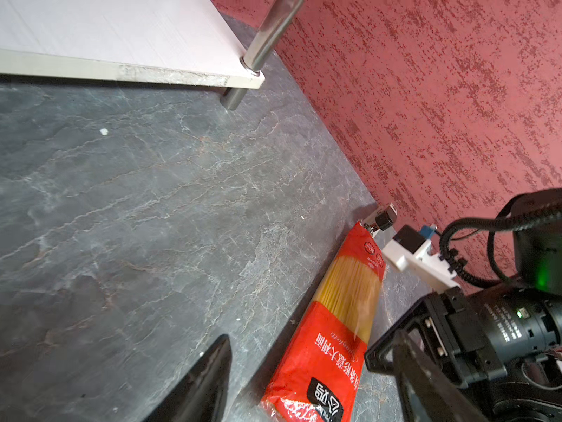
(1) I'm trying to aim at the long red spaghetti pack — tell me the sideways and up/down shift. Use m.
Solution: 0.00 m right and 0.13 m down in the tool frame.
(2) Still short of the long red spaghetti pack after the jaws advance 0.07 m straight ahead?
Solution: no
